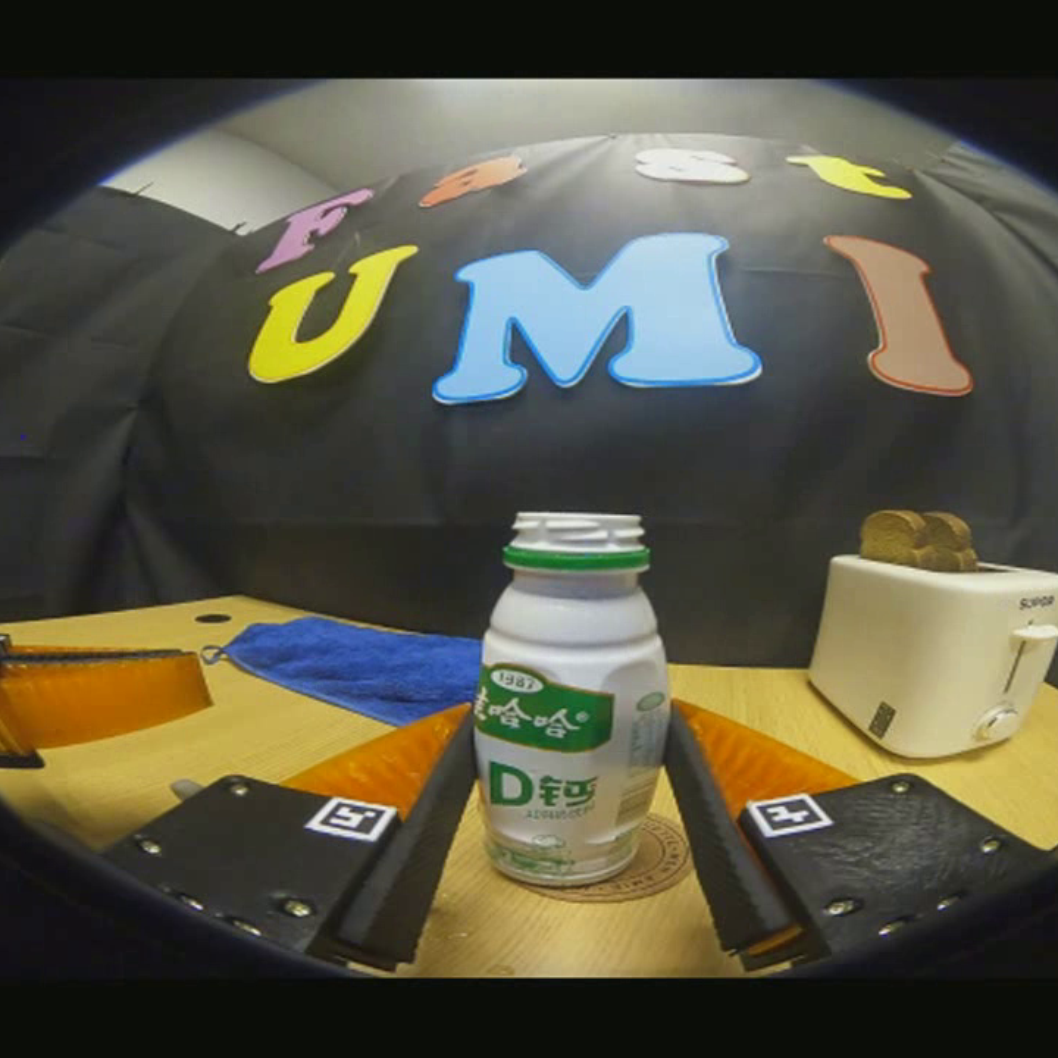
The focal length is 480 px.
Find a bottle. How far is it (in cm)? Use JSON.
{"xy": [573, 666], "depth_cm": 11.5}
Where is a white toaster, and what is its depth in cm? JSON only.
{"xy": [894, 681], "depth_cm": 24.5}
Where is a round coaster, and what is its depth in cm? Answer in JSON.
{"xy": [659, 869], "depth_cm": 15.5}
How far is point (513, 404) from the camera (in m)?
0.514
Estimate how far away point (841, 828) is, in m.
0.062
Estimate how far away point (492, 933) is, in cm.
12.4
